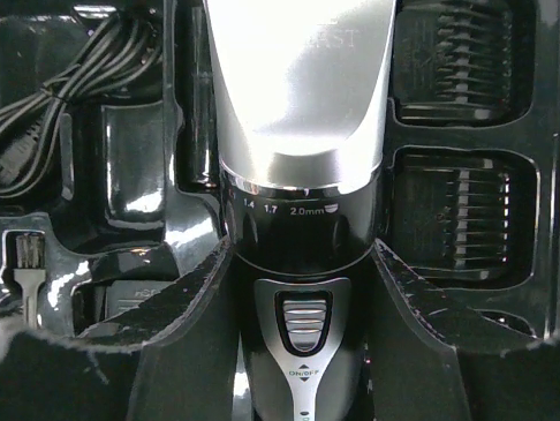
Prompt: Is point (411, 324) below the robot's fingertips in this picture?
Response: yes

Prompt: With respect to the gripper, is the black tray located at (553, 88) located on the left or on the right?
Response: right

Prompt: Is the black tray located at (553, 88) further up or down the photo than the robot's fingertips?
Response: up

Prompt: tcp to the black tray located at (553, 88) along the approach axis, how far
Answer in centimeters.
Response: 4.8

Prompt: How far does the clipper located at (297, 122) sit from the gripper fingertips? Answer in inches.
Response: 2.4

